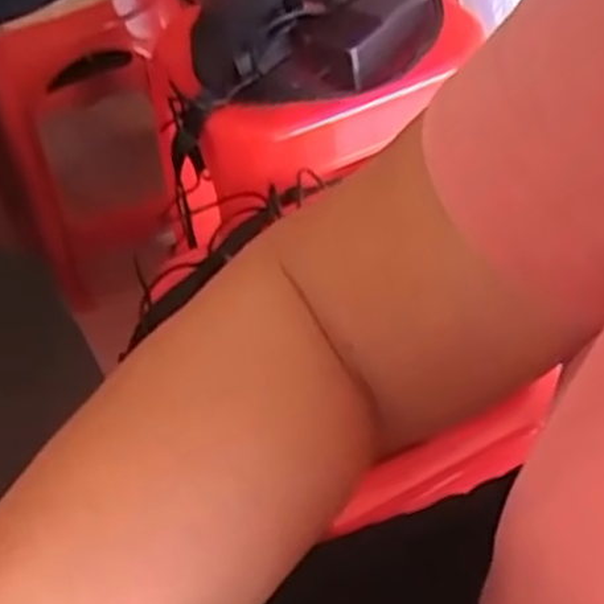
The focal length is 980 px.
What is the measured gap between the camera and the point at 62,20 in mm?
1192

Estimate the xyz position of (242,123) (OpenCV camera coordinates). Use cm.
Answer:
(-5.6, -16.9, 95.0)

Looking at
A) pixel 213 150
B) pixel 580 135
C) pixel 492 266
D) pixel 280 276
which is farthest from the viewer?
pixel 213 150

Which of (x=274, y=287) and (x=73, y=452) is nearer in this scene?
(x=73, y=452)

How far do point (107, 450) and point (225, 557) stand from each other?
0.157 ft

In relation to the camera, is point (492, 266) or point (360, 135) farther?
point (360, 135)

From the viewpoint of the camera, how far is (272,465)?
29.9cm

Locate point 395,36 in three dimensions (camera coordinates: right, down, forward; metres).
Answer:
(0.093, -0.261, 0.977)

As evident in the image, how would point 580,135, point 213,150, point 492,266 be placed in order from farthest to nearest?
point 213,150 > point 492,266 > point 580,135

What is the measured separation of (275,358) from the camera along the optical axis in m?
0.318

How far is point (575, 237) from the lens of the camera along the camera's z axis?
0.270m

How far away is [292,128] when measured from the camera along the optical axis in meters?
0.968

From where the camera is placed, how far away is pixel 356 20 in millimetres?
987

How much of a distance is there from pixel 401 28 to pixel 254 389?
741mm

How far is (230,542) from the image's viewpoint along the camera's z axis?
0.291 metres

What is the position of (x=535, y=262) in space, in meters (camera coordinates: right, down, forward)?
(0.069, -0.012, 0.286)

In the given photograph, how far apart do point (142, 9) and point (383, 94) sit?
438mm

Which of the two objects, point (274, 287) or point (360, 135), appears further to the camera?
point (360, 135)

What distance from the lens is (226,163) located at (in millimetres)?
956

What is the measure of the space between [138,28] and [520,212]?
1103mm

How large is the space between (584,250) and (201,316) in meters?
0.136

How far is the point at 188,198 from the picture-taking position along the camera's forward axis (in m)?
1.087

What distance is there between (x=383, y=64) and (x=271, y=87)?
11.3cm
